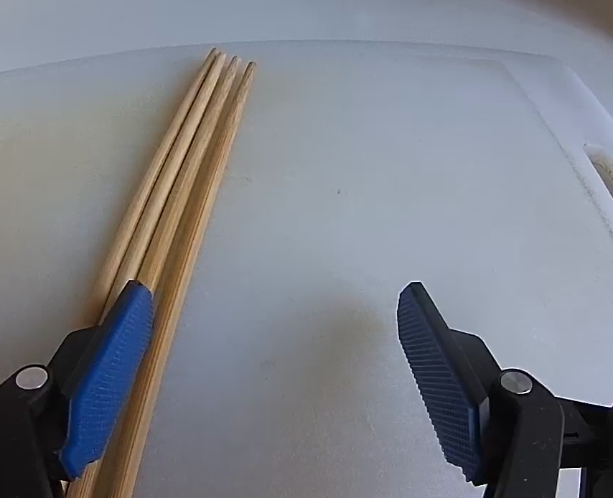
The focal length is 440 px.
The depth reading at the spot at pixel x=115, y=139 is 17.6 centimeters.
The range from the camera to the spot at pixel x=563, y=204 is 16.8 centimeters.
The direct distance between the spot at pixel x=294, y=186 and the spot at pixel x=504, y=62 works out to 16.7 centimeters.
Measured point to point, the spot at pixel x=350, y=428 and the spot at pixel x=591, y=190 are 15.2 centimeters apart.
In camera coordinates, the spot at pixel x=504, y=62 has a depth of 23.1 centimeters.
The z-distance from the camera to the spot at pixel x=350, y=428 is 11.6 centimeters.
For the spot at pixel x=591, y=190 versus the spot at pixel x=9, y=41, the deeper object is the spot at pixel x=9, y=41.
